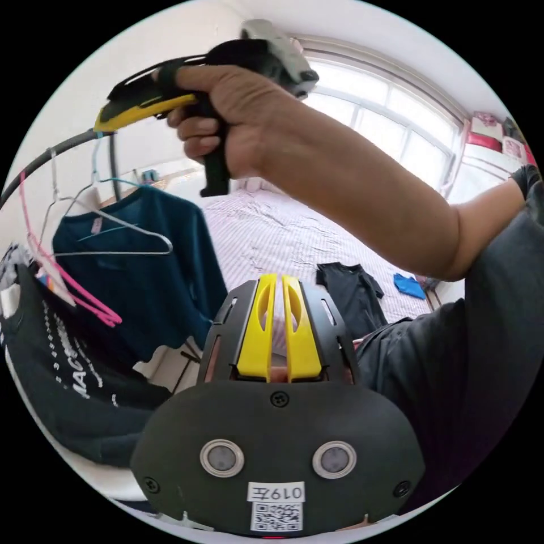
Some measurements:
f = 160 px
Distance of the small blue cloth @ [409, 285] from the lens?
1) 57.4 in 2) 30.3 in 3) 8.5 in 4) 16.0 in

1

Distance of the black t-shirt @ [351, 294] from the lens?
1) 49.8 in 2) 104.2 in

1

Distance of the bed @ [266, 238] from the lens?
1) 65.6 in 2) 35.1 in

1

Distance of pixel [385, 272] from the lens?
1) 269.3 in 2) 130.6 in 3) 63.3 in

3

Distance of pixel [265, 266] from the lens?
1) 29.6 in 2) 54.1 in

2

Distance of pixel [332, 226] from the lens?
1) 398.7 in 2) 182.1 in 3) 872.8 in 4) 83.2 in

4

